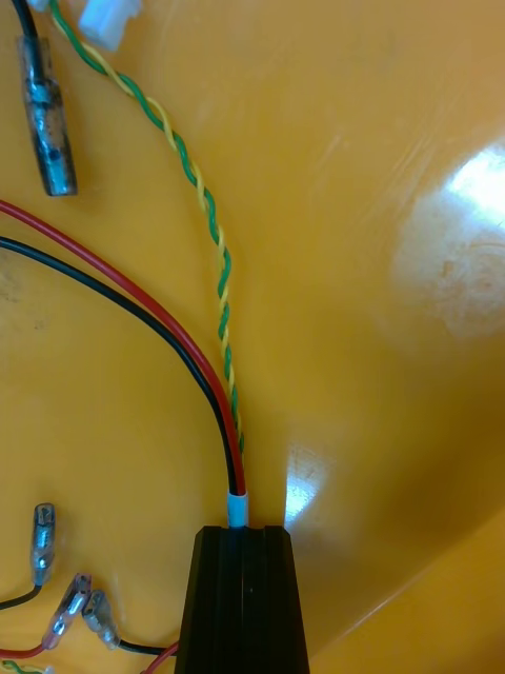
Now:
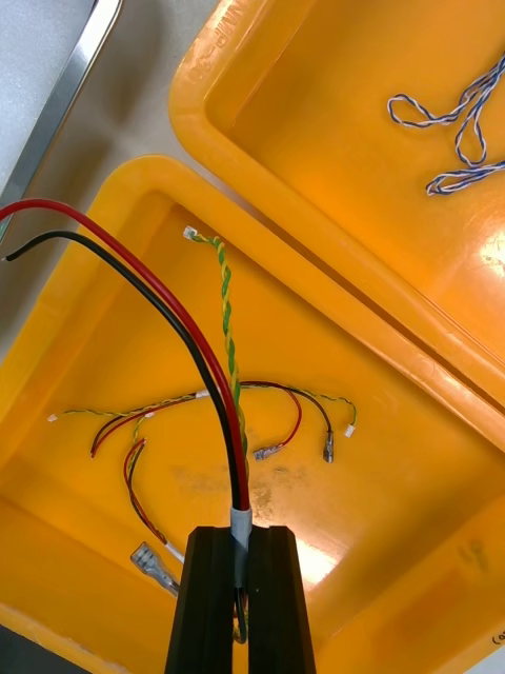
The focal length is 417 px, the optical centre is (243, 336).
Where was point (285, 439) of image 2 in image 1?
out of view
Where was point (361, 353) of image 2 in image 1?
out of view
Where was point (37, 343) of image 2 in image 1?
out of view
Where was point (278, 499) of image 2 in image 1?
out of view
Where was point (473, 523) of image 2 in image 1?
out of view
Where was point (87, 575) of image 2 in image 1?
out of view
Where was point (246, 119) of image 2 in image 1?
out of view
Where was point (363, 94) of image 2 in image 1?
out of view
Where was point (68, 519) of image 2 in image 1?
out of view
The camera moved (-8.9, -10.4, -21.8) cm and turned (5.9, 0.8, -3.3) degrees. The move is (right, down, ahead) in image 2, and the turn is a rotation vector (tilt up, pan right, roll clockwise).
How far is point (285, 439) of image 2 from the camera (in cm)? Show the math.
In image 1: out of view, so can't triangulate
Depth ≈ 28.9 cm
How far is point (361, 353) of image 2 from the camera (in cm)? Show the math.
In image 1: out of view, so can't triangulate
Depth ≈ 26.7 cm
